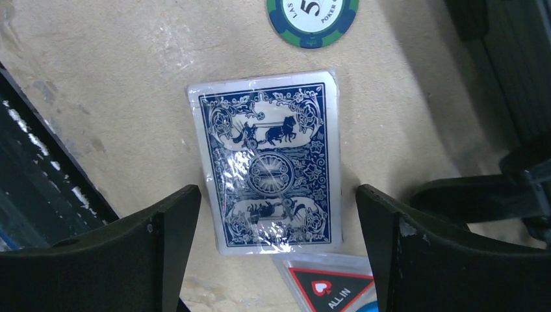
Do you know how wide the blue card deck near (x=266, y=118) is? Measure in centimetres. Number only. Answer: 6.5
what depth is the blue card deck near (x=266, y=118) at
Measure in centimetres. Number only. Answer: 12.5
